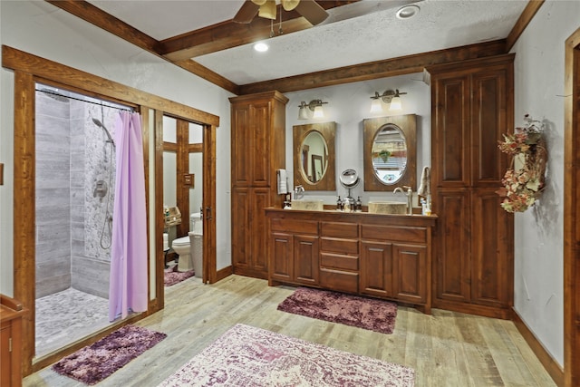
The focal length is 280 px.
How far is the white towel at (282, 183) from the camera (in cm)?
388.5
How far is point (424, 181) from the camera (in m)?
3.14
